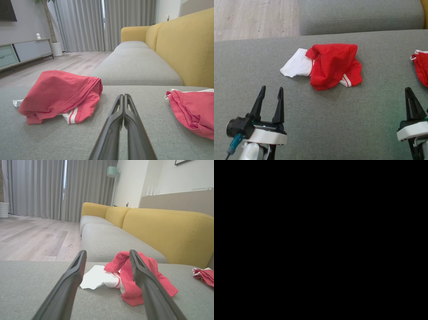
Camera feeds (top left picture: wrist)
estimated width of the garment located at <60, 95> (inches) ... 4.3
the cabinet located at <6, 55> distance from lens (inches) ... 65.7
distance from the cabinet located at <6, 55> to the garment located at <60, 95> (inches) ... 89.8
